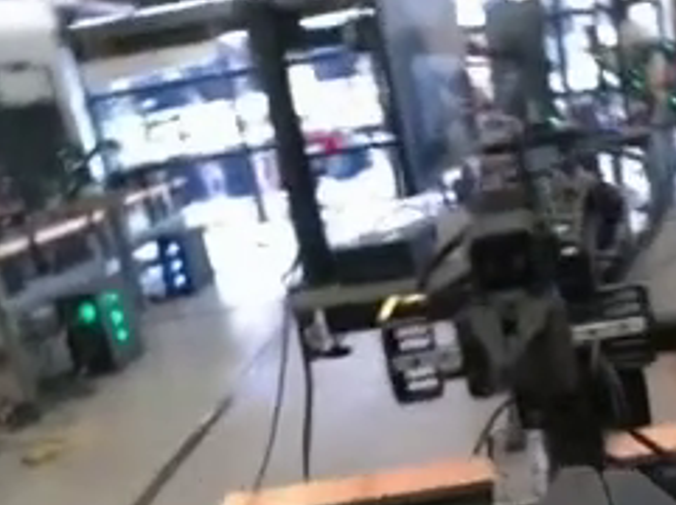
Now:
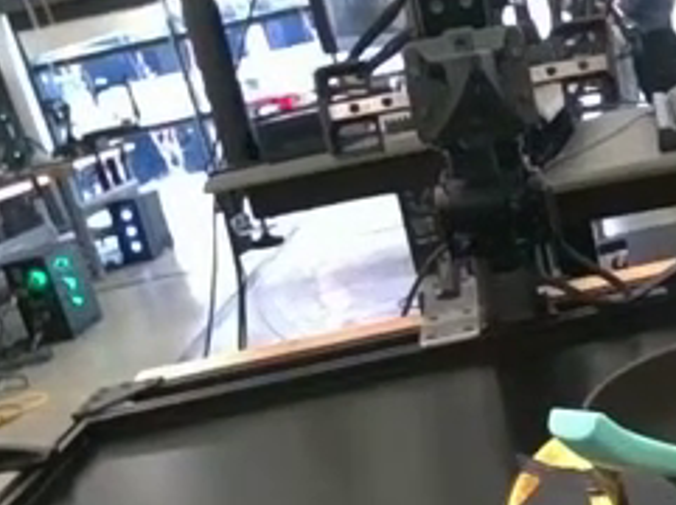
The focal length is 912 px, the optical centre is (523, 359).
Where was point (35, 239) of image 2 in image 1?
[85, 274]
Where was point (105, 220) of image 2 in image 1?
[151, 252]
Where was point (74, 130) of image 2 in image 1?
[124, 159]
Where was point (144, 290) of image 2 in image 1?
[186, 325]
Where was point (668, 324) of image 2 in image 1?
out of view
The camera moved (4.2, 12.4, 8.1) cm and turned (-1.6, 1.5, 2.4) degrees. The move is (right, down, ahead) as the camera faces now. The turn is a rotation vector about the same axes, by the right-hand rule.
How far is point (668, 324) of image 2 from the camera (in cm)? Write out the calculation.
In image 1: out of view, so can't triangulate
Depth: about 72.0 cm
